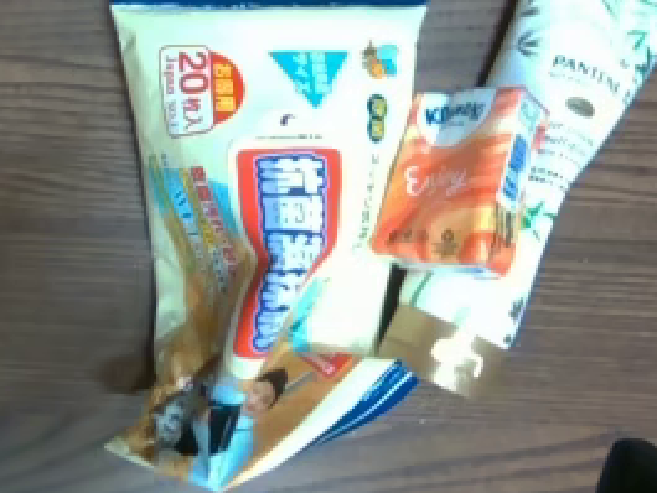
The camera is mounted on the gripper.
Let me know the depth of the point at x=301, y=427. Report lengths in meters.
0.33
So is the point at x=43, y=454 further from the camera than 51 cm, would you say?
No.
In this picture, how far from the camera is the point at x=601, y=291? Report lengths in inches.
16
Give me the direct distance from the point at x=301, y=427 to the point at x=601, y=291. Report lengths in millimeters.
165
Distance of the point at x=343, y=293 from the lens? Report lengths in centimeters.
36
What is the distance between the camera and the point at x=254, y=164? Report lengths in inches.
13
